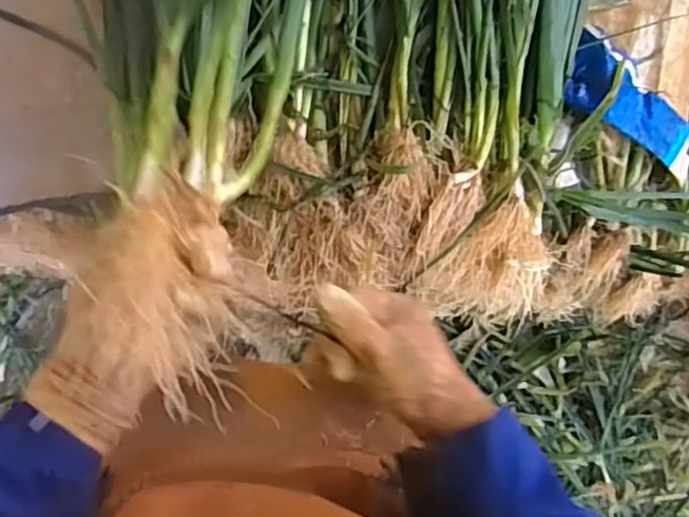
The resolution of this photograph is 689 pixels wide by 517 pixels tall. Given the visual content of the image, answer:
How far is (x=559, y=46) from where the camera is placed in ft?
2.286

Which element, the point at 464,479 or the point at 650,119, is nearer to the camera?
the point at 464,479

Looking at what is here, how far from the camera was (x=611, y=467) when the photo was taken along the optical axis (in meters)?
1.284

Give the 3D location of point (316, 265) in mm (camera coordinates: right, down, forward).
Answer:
(-25, 5, 708)

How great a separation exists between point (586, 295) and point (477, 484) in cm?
50.7

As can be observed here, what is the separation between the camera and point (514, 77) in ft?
2.233

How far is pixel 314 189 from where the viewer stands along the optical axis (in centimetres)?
68.5

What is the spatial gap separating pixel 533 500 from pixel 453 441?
60mm

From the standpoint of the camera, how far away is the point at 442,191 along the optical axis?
2.209 ft

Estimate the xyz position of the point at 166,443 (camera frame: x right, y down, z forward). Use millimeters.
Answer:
(-159, 169, 648)

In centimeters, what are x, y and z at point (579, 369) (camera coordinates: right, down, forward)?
(46.3, 21.4, 125.6)

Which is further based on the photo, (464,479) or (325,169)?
(325,169)

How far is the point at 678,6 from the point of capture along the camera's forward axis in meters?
0.767

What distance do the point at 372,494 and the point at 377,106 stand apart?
38.7 cm

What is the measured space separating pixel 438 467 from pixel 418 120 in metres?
0.356

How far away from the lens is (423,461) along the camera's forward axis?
17.36 inches

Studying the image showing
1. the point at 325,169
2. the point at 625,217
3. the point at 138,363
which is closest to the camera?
the point at 138,363

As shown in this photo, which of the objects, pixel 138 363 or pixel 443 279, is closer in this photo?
pixel 138 363

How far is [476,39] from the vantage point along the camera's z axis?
2.166 ft

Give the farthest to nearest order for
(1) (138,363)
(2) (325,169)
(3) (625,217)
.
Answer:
(3) (625,217) > (2) (325,169) > (1) (138,363)

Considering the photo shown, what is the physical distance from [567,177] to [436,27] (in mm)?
240

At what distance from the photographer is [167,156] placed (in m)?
0.446

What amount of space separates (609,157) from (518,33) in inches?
8.79
